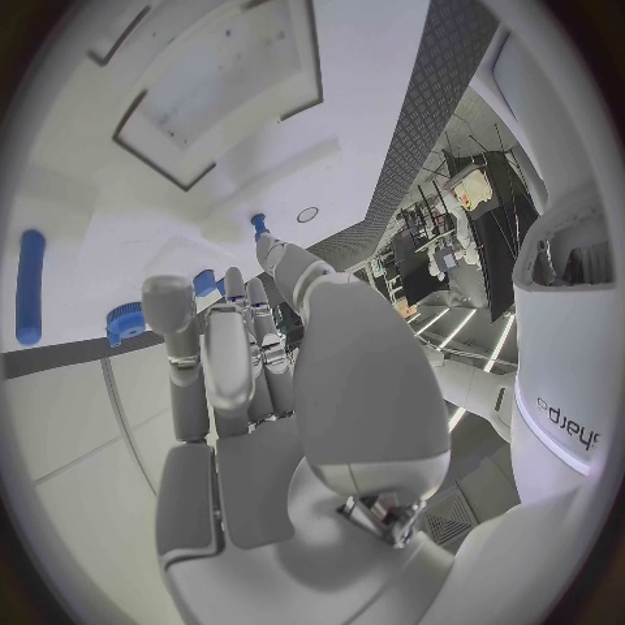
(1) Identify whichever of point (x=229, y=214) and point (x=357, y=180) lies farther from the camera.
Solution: Point (x=357, y=180)
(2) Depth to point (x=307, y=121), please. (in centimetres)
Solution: 7.4 cm
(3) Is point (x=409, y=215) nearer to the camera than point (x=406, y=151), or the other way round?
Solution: Point (x=406, y=151)
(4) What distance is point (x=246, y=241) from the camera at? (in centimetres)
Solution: 16.0 cm
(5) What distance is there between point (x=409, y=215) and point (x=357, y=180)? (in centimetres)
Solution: 299.6 cm
